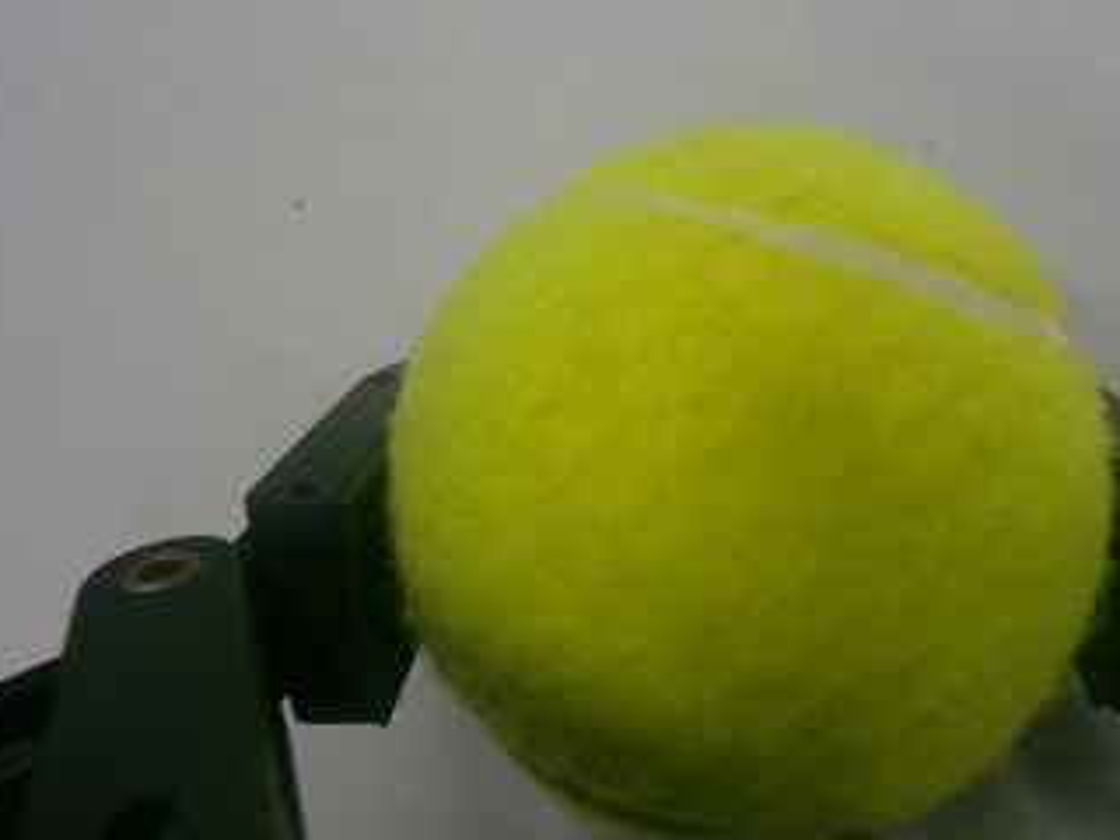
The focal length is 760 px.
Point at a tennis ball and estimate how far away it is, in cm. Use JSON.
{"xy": [750, 442], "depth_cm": 5.5}
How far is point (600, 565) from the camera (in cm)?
5.6
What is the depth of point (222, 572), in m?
0.070
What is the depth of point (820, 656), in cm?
5.7
